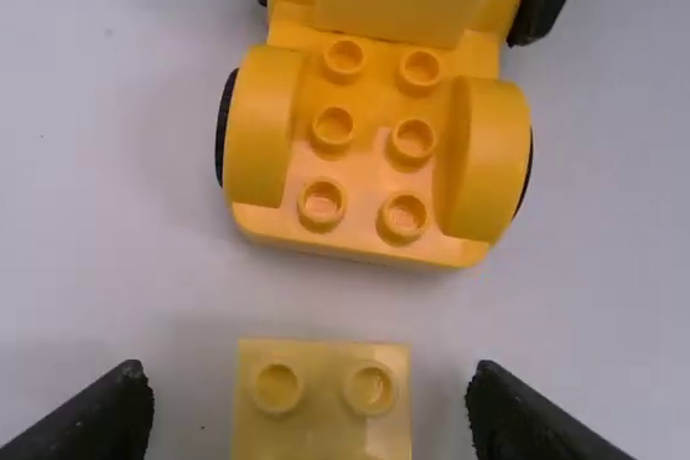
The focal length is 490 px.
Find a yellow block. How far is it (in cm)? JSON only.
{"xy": [322, 437], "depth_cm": 8.5}
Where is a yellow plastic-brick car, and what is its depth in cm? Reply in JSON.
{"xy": [374, 137], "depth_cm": 9.9}
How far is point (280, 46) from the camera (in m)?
0.10
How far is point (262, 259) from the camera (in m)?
0.11
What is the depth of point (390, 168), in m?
0.10
